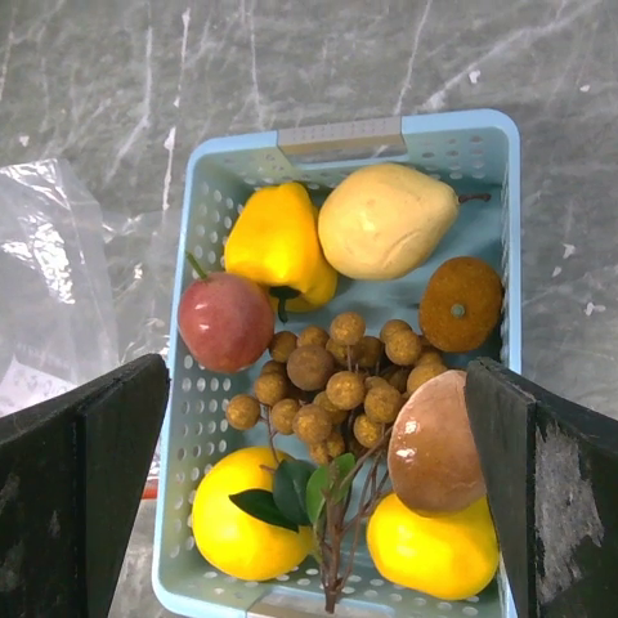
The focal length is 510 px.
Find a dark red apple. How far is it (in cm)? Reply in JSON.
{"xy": [227, 321], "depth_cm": 29.4}
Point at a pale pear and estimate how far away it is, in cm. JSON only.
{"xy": [385, 219], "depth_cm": 30.0}
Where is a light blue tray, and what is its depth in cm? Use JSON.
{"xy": [336, 134], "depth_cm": 30.8}
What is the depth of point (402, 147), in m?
0.310
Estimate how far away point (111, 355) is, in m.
0.419
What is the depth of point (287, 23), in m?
0.429
